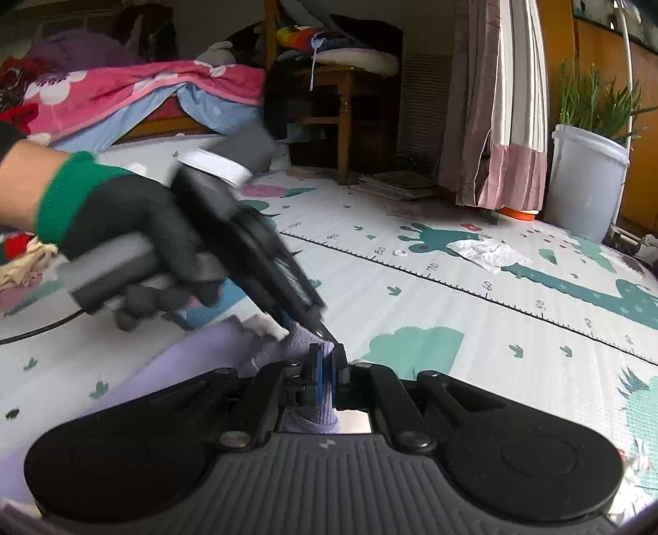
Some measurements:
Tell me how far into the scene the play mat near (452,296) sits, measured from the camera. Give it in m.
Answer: ~0.420 m
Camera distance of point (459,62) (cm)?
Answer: ~60.0 cm
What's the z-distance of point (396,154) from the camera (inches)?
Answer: ~48.6 in
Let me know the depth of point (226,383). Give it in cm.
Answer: ~8.1 cm
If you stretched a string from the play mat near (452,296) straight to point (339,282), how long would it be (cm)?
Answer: ~16.9 cm
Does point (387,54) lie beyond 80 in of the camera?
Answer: no
